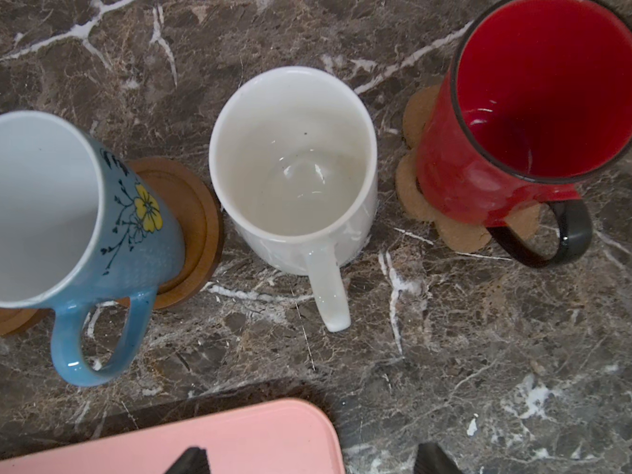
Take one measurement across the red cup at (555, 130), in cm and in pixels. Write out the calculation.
Actual size ≈ 8.3 cm
Edge pixels: (443, 81), (617, 158)
Size in pixels = √((617 - 443)² + (158 - 81)²) = 190 px
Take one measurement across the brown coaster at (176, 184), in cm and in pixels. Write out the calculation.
Actual size ≈ 9.9 cm
Edge pixels: (170, 160), (194, 295)
Size in pixels = √((194 - 170)² + (295 - 160)²) = 137 px
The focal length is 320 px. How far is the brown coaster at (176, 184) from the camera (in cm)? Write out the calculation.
Distance from the camera = focal length × actual size / size in pixels = 320 × 9.9 / 137 = 23.1 cm
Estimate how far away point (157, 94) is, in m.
0.262
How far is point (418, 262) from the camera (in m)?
0.236
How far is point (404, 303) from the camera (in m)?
0.234
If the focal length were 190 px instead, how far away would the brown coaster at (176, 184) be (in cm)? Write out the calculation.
Distance from the camera = focal length × actual size / size in pixels = 190 × 9.9 / 137 = 13.7 cm
